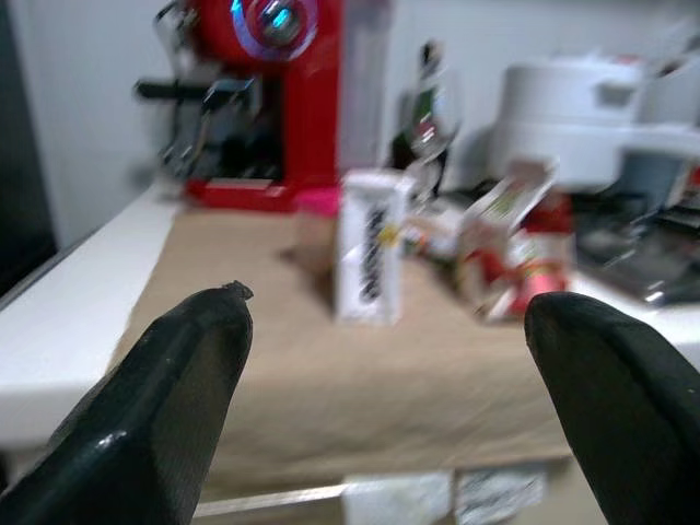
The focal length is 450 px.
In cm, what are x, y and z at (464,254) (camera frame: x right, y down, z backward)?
(8.5, -0.8, -34.5)

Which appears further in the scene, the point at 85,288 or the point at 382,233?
the point at 85,288

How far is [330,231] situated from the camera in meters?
0.358

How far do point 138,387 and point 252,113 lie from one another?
593 millimetres

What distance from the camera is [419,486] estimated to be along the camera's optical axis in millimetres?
294

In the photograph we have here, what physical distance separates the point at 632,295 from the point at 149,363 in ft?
1.369

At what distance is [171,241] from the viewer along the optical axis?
448 millimetres

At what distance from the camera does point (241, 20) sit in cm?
48.7

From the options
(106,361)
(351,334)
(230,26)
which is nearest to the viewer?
(106,361)

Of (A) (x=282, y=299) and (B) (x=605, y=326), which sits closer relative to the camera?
(B) (x=605, y=326)

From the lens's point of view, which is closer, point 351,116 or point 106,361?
point 106,361

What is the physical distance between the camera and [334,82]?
53.7 cm

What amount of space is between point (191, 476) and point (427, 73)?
0.704 metres

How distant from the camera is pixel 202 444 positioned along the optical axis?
7.5cm

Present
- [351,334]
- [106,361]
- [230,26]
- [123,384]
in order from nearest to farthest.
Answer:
[123,384], [106,361], [351,334], [230,26]

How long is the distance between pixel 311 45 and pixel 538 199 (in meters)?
0.351

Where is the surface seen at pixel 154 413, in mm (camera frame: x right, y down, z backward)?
(-27, 20, -59)

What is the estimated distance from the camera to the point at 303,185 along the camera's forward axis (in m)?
0.572

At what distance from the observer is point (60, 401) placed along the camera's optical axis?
0.753 ft

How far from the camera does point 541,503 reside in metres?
0.378

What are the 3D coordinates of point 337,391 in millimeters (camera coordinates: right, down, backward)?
(-10, 73, -258)

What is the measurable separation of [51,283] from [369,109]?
0.410m

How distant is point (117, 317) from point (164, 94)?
1.265 ft
